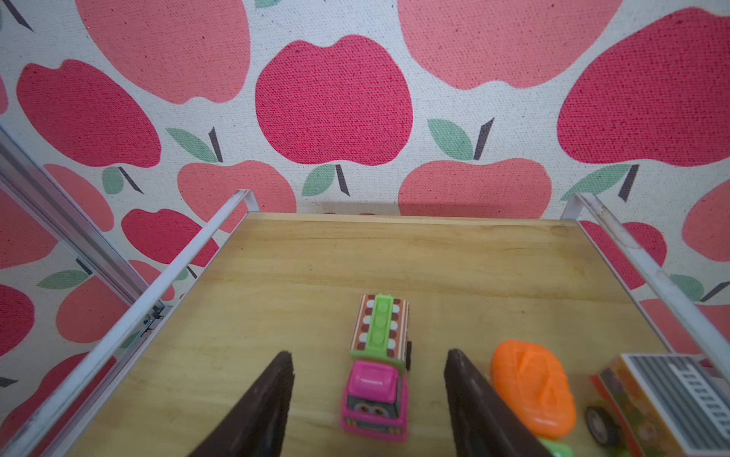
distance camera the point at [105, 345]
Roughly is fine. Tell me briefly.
Approximately 13 centimeters.
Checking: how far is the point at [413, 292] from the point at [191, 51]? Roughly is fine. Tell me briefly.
My estimate is 33 centimeters.
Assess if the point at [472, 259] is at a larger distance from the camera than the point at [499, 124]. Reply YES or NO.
NO
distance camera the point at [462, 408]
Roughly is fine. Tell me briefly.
It's 8 centimeters away.
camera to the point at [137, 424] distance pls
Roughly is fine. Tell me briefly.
It's about 12 centimeters away.
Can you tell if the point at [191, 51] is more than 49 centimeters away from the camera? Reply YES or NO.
NO
